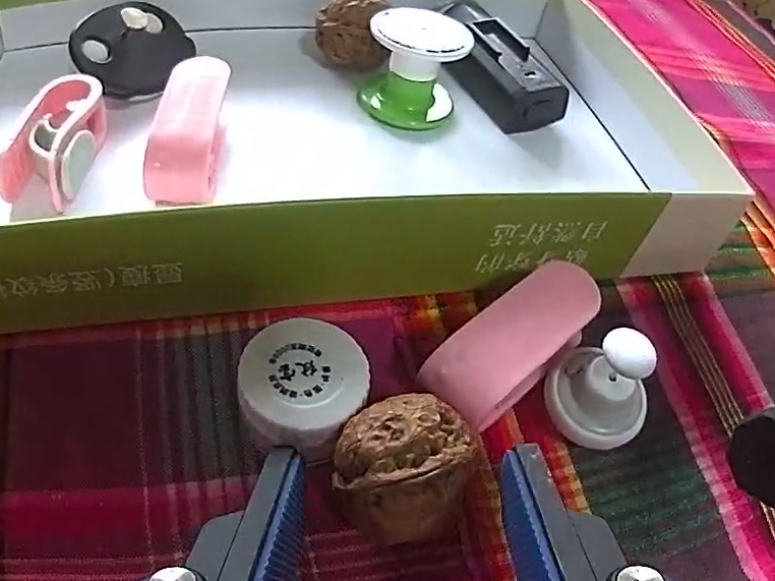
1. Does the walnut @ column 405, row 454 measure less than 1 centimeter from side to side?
No.
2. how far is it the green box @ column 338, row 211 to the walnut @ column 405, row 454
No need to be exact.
Roughly 5 centimeters.
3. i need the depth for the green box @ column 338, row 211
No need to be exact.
Roughly 13 centimeters.
